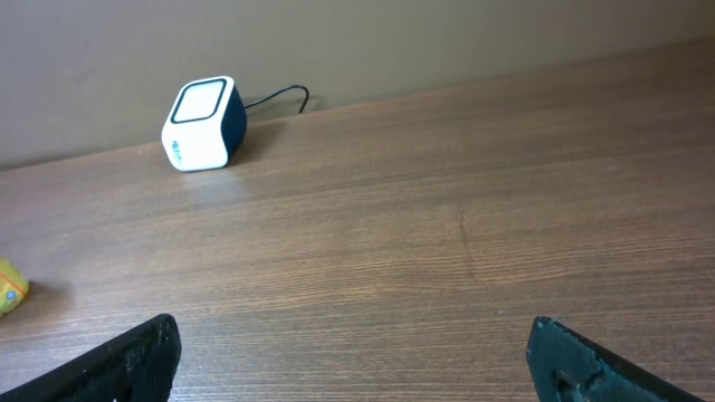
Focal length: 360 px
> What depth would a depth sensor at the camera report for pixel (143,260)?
36.5 cm.
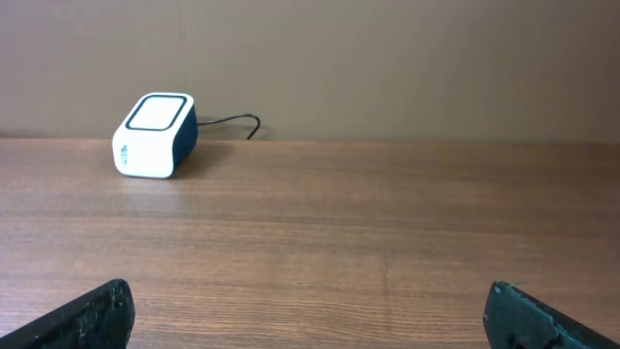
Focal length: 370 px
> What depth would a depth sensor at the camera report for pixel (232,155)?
57.8 cm.
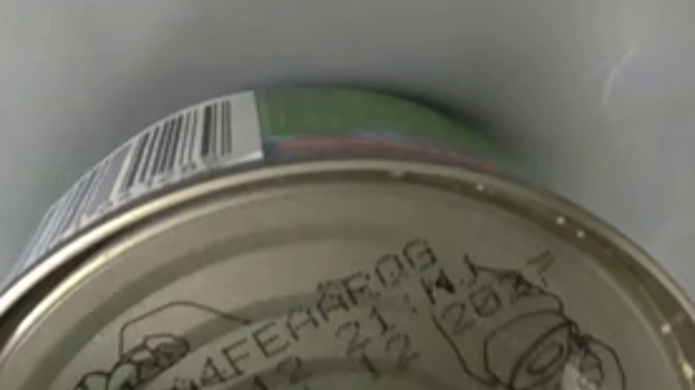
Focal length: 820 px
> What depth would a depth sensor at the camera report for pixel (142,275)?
6.3 cm.
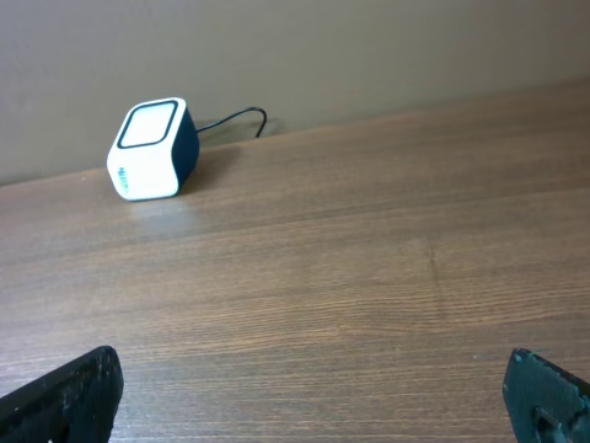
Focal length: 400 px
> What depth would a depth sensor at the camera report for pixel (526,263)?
29.1 cm.
